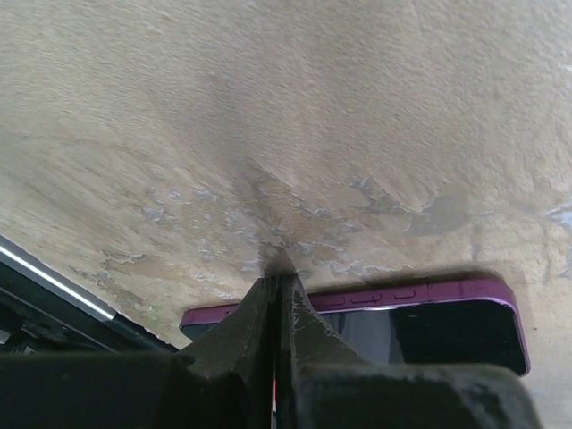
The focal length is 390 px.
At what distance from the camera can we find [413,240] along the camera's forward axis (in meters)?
0.119

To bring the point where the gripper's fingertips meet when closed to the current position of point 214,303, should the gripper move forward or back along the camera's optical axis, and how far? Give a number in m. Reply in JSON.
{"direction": "forward", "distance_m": 0.027}

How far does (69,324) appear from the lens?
19.7cm

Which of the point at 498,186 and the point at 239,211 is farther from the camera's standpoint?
the point at 239,211

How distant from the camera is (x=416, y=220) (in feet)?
0.366

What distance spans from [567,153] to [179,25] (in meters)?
0.091

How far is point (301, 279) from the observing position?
146mm

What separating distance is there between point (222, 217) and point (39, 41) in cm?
6.5

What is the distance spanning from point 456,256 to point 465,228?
0.047 ft

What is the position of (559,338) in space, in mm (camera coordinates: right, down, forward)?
(111, 50, 149)

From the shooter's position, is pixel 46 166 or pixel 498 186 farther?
pixel 46 166

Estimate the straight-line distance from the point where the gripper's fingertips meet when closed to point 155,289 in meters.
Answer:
0.063

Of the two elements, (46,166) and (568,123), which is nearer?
(568,123)

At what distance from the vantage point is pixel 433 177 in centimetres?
9.8

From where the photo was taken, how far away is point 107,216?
0.137m

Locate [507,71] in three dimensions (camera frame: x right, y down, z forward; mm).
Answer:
(44, -29, 75)

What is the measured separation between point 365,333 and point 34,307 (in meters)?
0.157

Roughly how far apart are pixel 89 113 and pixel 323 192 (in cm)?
6.6

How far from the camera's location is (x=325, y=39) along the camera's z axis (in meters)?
0.077

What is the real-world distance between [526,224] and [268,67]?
0.083 meters

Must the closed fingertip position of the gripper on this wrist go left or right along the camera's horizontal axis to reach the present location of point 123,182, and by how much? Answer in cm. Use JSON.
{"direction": "left", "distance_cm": 4.8}

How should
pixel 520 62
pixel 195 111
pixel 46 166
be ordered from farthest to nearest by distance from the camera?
1. pixel 46 166
2. pixel 195 111
3. pixel 520 62

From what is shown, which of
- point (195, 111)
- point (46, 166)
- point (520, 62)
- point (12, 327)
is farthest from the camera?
point (12, 327)

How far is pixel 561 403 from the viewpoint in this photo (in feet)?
0.660

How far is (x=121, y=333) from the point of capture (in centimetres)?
21.6

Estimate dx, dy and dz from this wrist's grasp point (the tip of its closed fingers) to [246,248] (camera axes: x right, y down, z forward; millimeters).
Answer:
(-12, -14, -10)

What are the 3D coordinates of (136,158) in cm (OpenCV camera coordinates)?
(-4.3, -1.6, 11.2)
